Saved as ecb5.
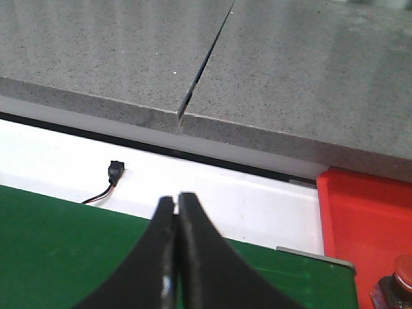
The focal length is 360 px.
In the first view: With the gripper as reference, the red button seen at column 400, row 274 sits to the right.
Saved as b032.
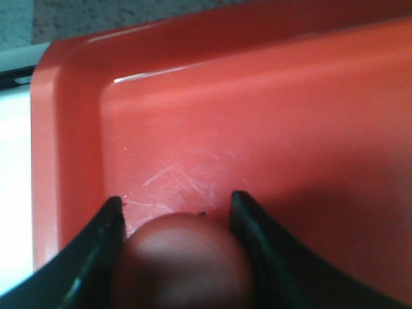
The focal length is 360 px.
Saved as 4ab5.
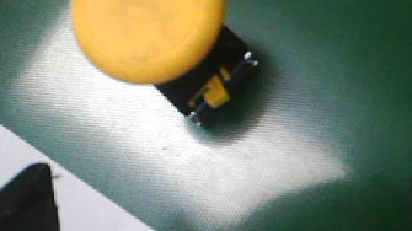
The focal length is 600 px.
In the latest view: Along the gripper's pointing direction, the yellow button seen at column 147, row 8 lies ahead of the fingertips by 0.04 meters.
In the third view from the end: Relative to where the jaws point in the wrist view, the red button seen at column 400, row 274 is 0.19 meters down.
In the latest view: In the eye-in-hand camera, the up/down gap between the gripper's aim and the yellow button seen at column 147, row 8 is 0.03 meters up.
